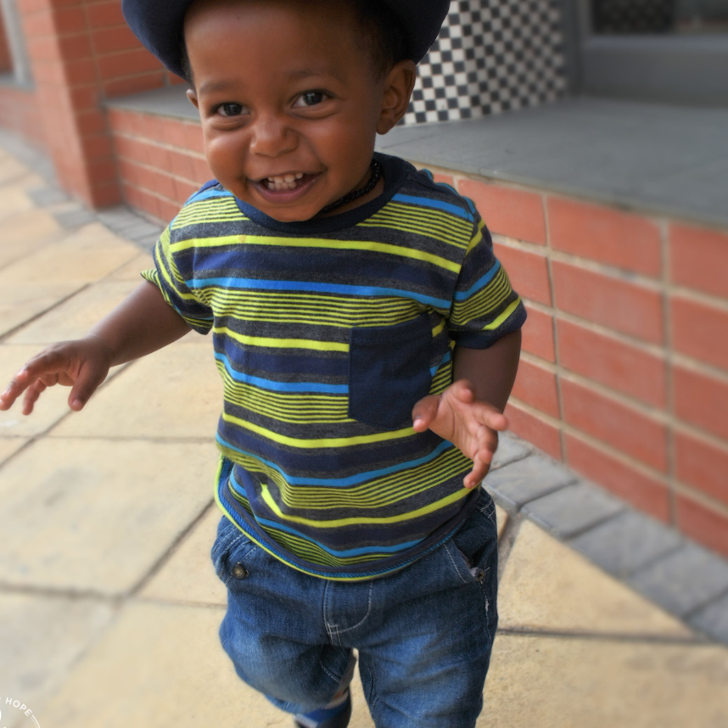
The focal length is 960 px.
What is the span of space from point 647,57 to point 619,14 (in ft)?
0.61

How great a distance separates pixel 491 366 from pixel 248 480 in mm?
375

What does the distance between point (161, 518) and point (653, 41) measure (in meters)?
1.60

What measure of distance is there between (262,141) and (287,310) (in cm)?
22

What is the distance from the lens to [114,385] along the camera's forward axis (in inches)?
108

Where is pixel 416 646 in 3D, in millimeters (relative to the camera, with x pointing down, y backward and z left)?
(367, -1247, -68)

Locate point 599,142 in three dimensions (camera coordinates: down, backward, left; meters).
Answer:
(-0.45, -2.00, -0.48)

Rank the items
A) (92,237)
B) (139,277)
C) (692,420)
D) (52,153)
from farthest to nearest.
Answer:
(52,153) → (92,237) → (139,277) → (692,420)

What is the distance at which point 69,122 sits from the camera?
4.65m

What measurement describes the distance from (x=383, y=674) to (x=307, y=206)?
0.64 m

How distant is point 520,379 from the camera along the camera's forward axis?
6.58 feet

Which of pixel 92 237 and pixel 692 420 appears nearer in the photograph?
pixel 692 420

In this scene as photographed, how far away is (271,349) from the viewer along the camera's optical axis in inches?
46.6

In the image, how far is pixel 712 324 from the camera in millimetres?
1492

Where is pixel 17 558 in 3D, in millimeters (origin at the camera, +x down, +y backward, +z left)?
(405, -1986, 721)

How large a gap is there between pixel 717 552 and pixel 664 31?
1.31m

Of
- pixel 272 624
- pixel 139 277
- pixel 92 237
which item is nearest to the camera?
pixel 272 624

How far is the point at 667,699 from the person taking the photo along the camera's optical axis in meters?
1.40

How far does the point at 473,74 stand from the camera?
252 cm

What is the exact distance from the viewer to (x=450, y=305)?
3.79 feet

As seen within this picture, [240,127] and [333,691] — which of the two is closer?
[240,127]

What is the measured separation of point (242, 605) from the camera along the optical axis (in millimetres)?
1364

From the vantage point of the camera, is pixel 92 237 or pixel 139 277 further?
pixel 92 237
